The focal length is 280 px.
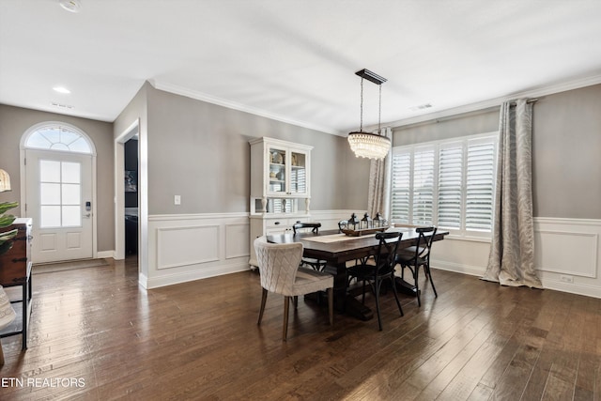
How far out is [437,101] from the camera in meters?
4.34

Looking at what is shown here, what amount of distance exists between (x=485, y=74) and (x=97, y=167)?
257 inches

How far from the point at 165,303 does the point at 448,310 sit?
123 inches

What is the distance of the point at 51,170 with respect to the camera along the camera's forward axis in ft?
16.0

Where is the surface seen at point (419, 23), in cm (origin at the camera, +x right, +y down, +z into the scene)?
(103, -154, 242)

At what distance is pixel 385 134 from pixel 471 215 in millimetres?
2124

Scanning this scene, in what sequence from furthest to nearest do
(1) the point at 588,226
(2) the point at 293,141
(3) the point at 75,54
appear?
(2) the point at 293,141 > (1) the point at 588,226 > (3) the point at 75,54

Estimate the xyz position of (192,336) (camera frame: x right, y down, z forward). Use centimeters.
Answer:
(-93, 117, 239)

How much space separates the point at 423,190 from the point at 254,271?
3.30 meters

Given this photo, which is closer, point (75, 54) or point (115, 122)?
point (75, 54)

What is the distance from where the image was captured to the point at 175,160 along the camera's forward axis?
3.85 m

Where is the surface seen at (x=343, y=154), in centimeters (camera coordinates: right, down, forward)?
(98, -105, 636)

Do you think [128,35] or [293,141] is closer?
[128,35]

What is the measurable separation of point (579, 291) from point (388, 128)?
367 centimetres

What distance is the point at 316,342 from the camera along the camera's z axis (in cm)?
230

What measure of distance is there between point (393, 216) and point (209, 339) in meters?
4.09

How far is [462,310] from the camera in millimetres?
3010

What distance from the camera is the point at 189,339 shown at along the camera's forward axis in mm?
2340

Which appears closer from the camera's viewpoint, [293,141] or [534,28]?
[534,28]

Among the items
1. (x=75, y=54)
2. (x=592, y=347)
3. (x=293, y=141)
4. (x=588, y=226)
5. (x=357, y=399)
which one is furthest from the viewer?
(x=293, y=141)

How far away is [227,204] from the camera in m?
4.42

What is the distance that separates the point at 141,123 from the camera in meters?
3.82

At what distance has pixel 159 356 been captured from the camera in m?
2.08
